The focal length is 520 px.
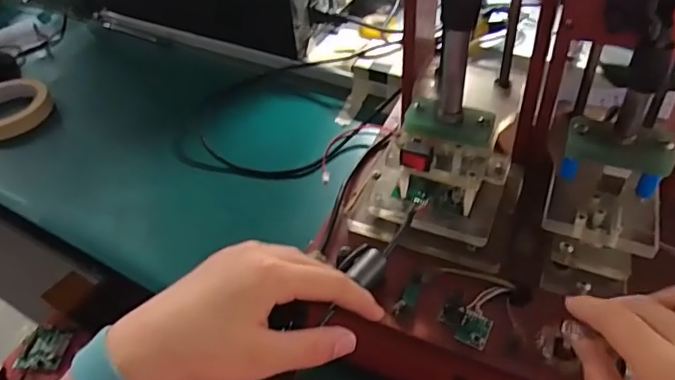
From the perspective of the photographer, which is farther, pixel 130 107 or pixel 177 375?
pixel 130 107

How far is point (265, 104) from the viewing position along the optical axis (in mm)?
629

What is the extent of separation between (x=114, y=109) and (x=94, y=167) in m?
0.09

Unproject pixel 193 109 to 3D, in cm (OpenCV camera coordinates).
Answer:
(-17.1, -9.8, 61.2)

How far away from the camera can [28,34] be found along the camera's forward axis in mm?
771

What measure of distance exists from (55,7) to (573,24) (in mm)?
821

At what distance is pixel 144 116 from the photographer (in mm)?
613

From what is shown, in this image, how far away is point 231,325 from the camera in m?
0.27

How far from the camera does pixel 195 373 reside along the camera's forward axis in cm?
26.9

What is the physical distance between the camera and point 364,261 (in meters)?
0.34

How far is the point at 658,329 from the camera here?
0.26 m

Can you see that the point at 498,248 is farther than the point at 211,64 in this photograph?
No

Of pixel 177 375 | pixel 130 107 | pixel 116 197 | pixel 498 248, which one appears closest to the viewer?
pixel 177 375

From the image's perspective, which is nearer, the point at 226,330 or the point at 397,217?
the point at 226,330

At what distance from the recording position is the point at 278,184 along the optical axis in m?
0.56

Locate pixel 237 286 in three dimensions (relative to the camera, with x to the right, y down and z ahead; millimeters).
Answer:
(-53, 49, 283)

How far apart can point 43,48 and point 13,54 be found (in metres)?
0.04

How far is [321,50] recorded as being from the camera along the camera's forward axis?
671 mm

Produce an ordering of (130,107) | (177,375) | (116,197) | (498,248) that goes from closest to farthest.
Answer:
(177,375), (498,248), (116,197), (130,107)

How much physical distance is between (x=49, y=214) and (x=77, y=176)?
51 millimetres

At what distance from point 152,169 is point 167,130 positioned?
56mm

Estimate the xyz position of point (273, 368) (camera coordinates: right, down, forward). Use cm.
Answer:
(-3.3, 9.0, 27.9)

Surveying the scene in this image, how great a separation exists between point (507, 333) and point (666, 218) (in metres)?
0.16
